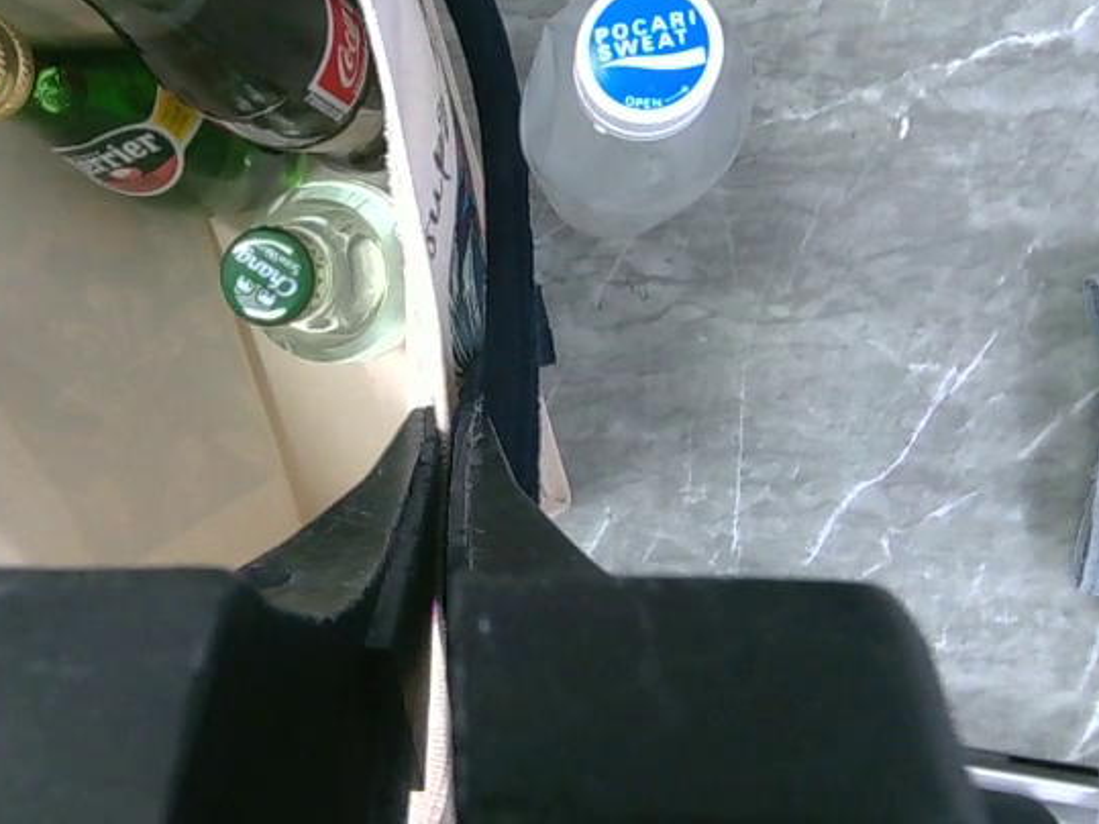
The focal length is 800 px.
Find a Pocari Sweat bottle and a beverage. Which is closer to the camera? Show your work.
Pocari Sweat bottle: pixel (637, 100), depth ~ 16.3 cm
Beverage: pixel (315, 274), depth ~ 21.7 cm
Comparison: 16.3 < 21.7
Closer to the camera: Pocari Sweat bottle
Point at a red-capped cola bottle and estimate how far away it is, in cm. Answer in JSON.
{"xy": [239, 27], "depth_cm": 20.0}
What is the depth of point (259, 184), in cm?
34.5
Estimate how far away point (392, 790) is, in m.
0.076
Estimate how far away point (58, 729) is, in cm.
3.0
